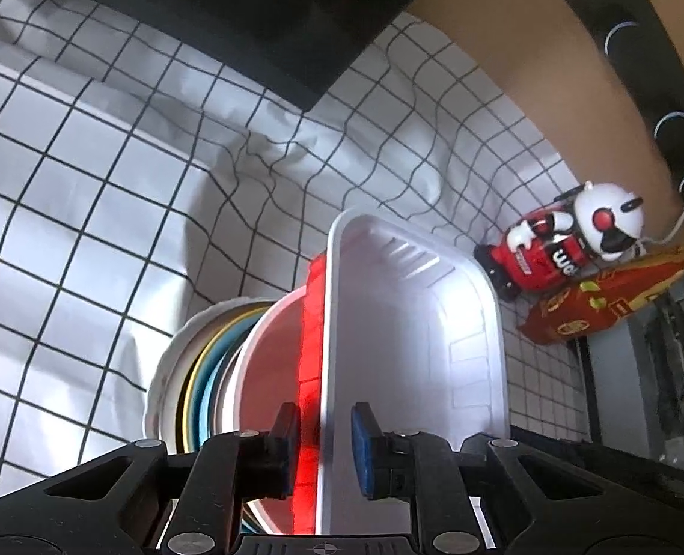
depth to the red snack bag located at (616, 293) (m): 0.51
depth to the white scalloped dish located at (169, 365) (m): 0.24
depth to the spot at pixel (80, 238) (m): 0.25
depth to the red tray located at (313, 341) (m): 0.15
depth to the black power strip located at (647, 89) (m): 0.41
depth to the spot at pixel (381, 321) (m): 0.19
